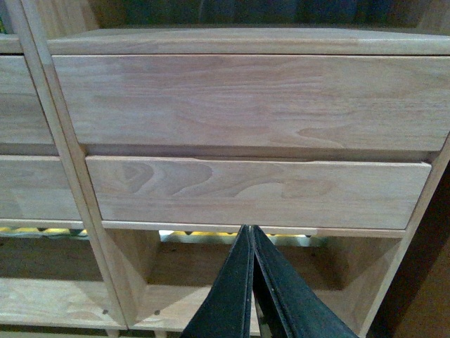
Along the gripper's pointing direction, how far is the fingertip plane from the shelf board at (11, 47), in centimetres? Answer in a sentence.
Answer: The shelf board at (11, 47) lies ahead of the gripper tips, along the gripper axis, by 32.0 centimetres.
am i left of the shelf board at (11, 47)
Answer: nope
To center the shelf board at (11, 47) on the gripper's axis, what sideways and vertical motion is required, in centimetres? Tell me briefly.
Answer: Go 28.9 centimetres left and 2.9 centimetres up.
